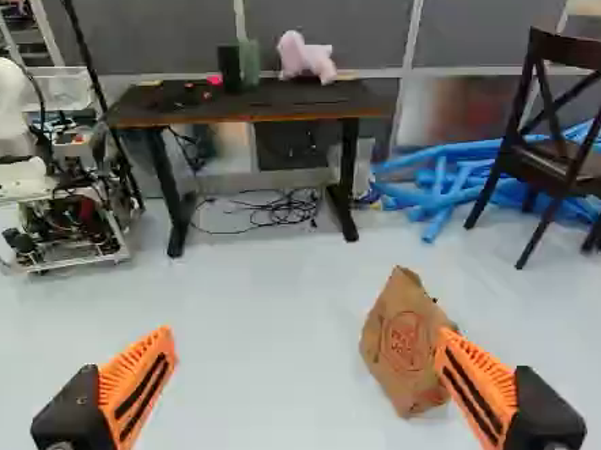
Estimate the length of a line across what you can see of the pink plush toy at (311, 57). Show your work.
Real size: about 26.6 cm
Edges: (278, 53), (332, 60)
Size in pixels = sqrt((332 - 278)^2 + (60 - 53)^2) = 54 px
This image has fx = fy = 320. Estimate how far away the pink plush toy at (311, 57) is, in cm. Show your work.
Distance = focal length * real size / size in pixels = 320 * 26.6 / 54 = 157.6 cm
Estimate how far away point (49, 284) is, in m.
1.438
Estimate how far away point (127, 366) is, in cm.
14.1
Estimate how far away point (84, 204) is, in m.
1.369
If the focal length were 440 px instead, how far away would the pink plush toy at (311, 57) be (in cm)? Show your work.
Distance = focal length * real size / size in pixels = 440 * 26.6 / 54 = 216.7 cm
